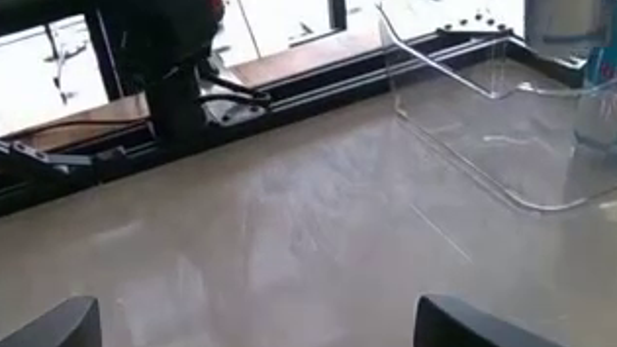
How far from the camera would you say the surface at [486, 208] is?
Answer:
529 millimeters
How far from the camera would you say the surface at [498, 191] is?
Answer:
544 millimeters
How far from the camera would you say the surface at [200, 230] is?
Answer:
535 millimeters
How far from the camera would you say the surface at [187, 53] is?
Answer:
576 millimeters
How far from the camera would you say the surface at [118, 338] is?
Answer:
436 millimeters
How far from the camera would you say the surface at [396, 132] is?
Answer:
637 millimeters
